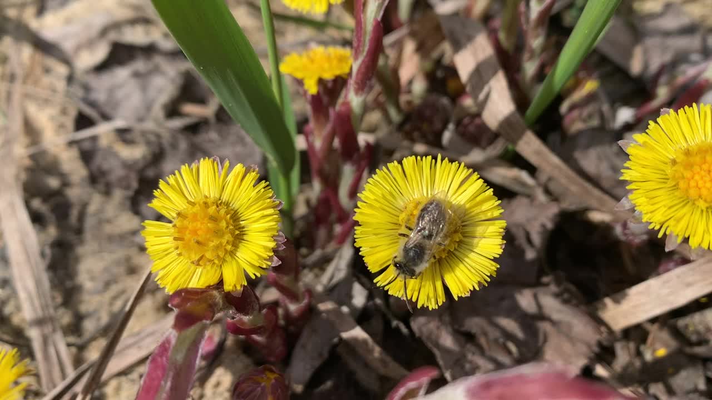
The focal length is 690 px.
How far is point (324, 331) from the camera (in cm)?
13.1
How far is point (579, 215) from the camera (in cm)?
14.9
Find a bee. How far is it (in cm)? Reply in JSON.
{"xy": [423, 240], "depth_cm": 10.6}
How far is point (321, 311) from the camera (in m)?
0.133
